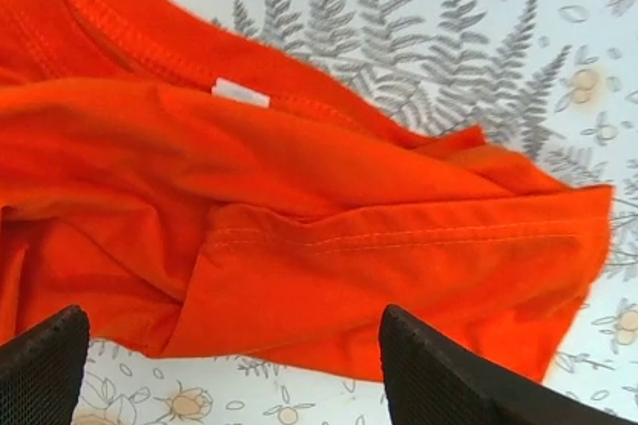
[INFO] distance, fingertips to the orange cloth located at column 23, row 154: 13 cm
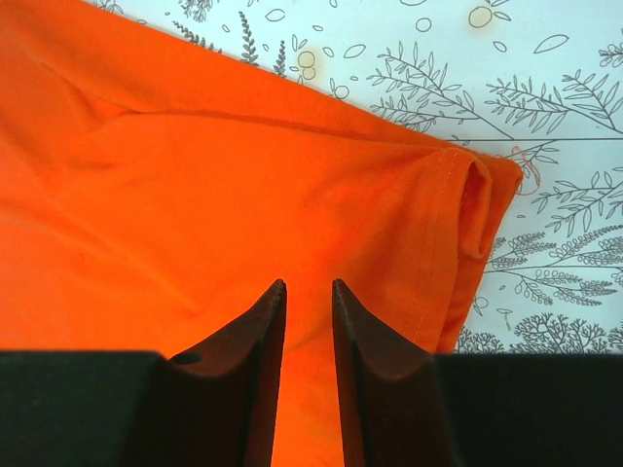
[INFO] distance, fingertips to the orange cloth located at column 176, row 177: 12 cm
